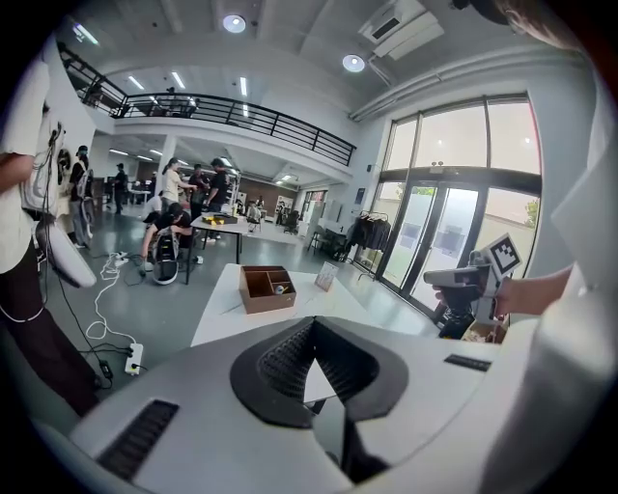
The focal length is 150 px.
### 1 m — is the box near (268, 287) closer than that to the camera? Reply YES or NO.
YES.

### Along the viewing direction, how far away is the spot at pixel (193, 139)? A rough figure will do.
~269 cm.

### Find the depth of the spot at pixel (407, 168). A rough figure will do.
~287 cm.

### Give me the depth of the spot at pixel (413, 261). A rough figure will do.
~254 cm.

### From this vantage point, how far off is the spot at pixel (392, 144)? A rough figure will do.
~334 cm.

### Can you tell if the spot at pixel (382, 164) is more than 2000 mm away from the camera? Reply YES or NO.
YES.

